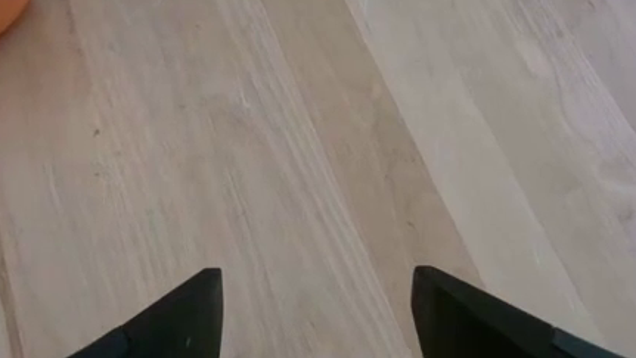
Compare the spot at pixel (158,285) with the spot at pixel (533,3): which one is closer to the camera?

spot at pixel (158,285)

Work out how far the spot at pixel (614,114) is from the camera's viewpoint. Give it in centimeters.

29

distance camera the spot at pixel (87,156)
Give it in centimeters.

19

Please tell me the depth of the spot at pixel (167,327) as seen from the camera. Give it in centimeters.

7

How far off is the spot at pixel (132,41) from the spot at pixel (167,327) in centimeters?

18

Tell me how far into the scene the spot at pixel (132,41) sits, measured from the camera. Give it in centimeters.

22

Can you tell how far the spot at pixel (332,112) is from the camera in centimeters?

23

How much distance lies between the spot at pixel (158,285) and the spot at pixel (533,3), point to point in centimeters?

28

